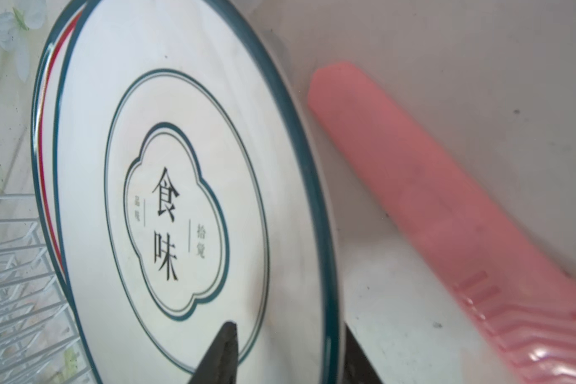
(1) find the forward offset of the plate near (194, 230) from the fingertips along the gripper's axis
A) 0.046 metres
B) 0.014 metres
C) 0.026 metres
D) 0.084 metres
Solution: A)
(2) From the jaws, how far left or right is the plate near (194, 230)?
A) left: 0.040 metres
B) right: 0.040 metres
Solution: A)
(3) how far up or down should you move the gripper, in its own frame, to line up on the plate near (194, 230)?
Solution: Up: 0.007 metres.
